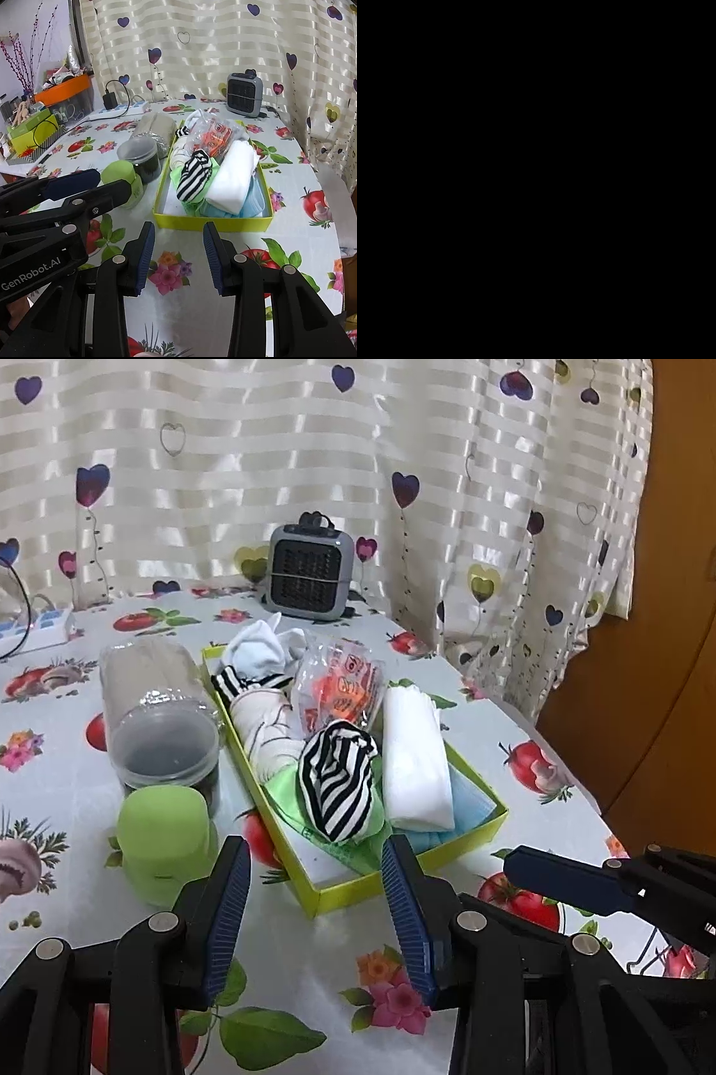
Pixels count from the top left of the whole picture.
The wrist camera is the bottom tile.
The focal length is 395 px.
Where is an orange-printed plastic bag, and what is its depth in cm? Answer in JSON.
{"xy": [340, 688], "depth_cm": 27.7}
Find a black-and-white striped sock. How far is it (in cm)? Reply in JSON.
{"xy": [337, 787], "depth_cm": 22.5}
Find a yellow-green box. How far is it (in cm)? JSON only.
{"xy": [347, 896], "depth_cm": 20.8}
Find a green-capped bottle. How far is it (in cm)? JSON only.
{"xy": [164, 829], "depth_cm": 17.9}
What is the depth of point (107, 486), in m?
0.41
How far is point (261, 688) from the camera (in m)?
0.30
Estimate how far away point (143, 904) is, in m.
0.20
